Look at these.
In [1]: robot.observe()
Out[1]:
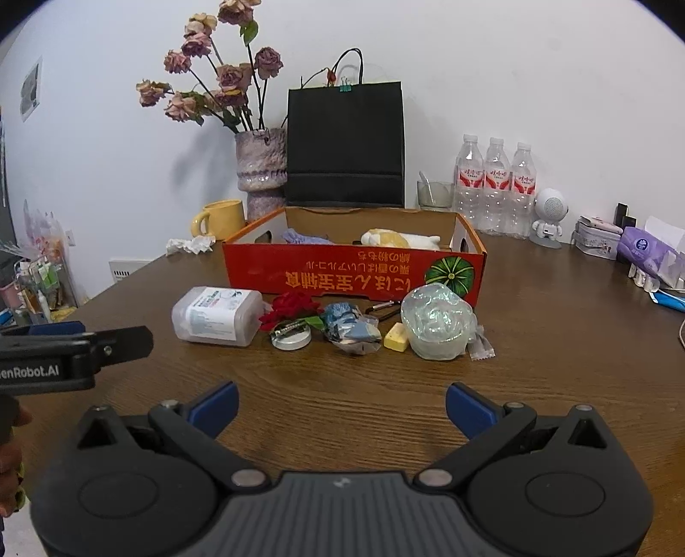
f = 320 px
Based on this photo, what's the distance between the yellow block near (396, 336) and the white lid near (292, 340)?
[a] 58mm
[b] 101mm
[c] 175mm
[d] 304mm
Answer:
[b] 101mm
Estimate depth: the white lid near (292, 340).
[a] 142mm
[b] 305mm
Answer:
[b] 305mm
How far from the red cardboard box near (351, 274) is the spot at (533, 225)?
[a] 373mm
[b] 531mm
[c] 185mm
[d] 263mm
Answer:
[b] 531mm
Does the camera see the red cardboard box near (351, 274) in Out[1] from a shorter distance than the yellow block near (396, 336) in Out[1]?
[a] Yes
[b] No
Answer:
[b] No
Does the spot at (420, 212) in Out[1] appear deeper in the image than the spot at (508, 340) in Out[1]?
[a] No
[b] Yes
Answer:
[b] Yes
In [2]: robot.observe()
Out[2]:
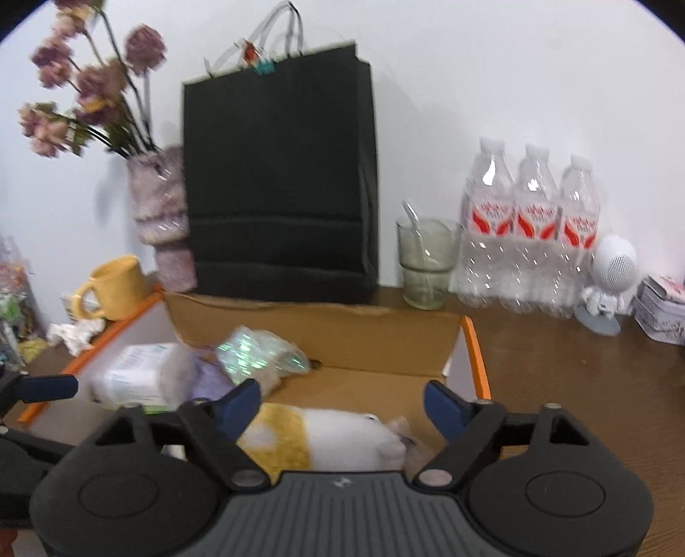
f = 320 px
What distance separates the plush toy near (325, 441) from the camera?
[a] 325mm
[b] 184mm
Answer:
[b] 184mm
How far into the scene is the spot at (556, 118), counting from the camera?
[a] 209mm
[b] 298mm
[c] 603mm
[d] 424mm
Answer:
[b] 298mm
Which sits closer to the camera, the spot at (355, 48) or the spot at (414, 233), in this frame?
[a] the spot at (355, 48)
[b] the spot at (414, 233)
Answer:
[a] the spot at (355, 48)
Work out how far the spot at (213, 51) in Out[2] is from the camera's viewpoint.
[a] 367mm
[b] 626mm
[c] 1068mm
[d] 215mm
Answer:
[a] 367mm
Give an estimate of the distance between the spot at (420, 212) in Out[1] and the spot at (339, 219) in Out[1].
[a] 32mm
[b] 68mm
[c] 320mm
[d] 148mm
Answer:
[d] 148mm
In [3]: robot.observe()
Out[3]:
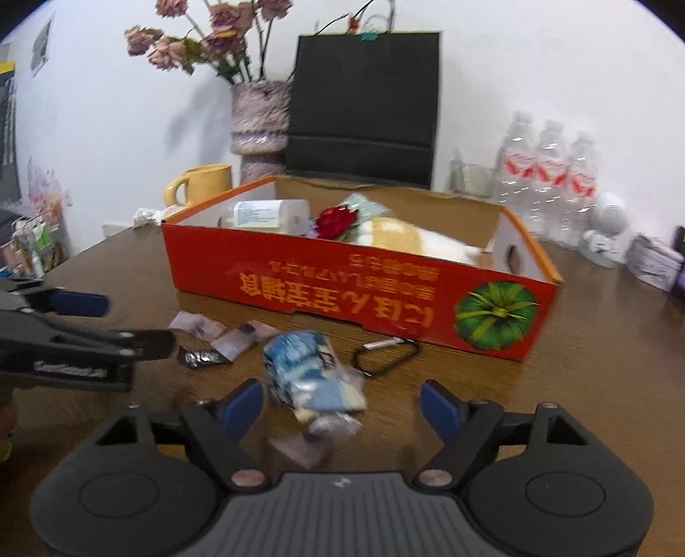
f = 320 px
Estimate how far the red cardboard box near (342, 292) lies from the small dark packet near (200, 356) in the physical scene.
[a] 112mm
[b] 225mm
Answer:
[a] 112mm
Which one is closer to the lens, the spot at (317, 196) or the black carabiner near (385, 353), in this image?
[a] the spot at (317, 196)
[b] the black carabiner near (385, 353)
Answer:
[b] the black carabiner near (385, 353)
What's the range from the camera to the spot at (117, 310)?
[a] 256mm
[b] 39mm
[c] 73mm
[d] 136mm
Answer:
[a] 256mm
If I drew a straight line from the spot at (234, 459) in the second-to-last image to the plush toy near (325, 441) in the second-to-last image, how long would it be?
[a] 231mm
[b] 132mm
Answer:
[b] 132mm
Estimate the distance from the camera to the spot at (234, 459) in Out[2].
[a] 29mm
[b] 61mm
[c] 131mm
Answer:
[b] 61mm
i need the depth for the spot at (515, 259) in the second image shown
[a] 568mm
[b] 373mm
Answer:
[b] 373mm
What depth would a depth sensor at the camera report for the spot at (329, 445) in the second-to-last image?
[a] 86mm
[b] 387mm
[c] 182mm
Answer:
[c] 182mm
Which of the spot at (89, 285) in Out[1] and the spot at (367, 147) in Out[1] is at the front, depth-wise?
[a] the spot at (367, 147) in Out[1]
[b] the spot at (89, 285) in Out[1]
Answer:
[a] the spot at (367, 147) in Out[1]
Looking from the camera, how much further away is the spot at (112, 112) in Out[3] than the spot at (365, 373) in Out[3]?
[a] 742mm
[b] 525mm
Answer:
[b] 525mm
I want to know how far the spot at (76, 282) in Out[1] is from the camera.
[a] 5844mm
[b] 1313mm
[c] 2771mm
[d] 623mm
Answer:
[b] 1313mm
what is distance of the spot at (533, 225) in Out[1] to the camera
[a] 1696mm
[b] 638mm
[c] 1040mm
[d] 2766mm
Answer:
[b] 638mm
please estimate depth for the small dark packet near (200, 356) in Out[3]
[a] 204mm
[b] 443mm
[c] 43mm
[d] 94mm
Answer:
[a] 204mm
